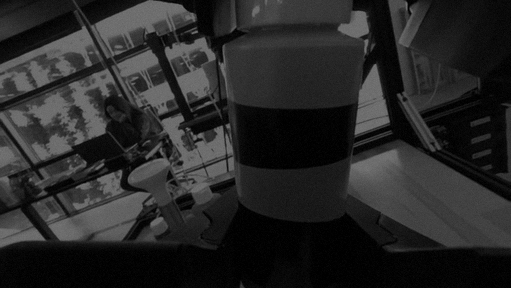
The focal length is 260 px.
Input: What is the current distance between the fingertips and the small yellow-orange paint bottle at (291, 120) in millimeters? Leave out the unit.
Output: 55
